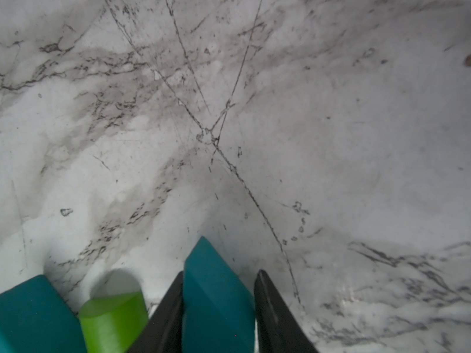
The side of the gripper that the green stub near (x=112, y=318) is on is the left.
